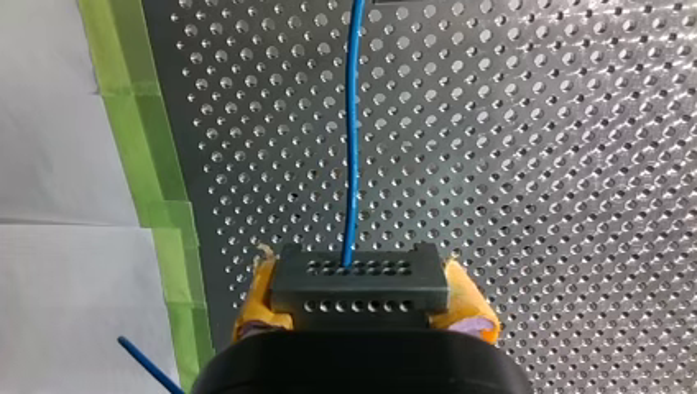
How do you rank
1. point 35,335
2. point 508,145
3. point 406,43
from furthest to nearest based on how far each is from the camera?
point 35,335 → point 508,145 → point 406,43

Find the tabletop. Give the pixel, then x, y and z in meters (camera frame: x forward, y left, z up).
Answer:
(533, 164), at (0.404, -0.149, 0.037)

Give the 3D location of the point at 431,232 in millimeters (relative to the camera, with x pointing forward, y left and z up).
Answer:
(437, -71, -19)

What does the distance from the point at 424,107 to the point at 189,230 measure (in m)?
0.235

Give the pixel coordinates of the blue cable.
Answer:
(354, 123)

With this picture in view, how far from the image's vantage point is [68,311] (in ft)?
1.674

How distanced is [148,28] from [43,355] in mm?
387

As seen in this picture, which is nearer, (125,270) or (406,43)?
(406,43)

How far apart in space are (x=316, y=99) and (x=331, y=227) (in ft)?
0.378

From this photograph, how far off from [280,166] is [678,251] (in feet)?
1.135

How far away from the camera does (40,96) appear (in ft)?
1.343

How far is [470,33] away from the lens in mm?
363

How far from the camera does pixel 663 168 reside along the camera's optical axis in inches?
15.51

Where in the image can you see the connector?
(359, 274)

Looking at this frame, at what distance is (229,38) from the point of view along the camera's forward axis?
37.8 centimetres

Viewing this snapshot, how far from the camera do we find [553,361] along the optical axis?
481 mm

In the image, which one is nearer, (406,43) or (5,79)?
(406,43)

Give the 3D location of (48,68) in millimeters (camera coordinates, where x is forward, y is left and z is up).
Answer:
(399, 243, 115)

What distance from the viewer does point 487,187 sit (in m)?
0.412

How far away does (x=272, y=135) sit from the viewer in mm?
407
